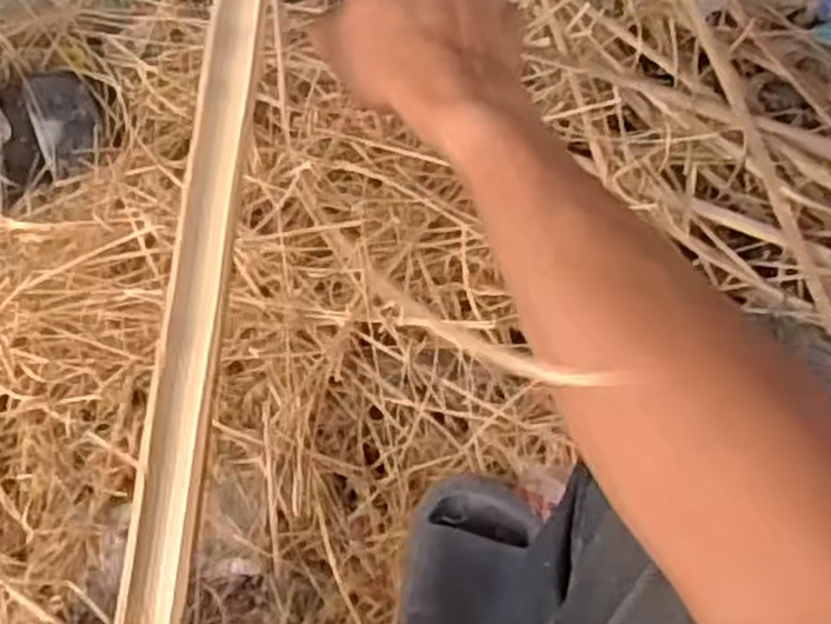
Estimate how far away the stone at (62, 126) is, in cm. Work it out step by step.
Edge pixels: (41, 73), (73, 175)
Real span ~ 12.1 cm
Span in pixels = sqrt((73 - 41)**2 + (175 - 73)**2) = 107 px
Focal length ~ 940 px
Depth = focal length * real span / span in pixels = 940 * 12.1 / 107 = 106.3 cm
